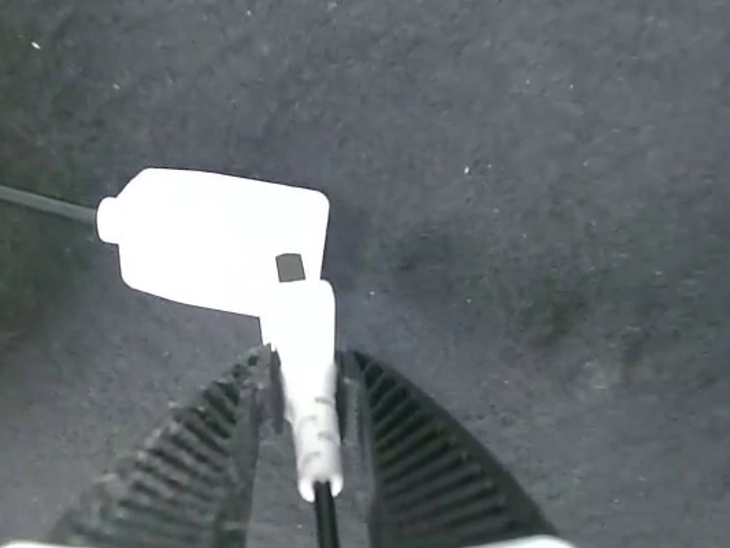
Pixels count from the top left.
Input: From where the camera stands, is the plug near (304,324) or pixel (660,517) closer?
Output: the plug near (304,324)
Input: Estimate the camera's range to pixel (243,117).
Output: approximately 15 cm
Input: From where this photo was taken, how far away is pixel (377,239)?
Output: approximately 16 cm
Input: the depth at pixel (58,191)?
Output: approximately 16 cm
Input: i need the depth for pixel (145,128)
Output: approximately 15 cm
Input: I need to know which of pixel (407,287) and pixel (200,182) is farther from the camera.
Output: pixel (407,287)
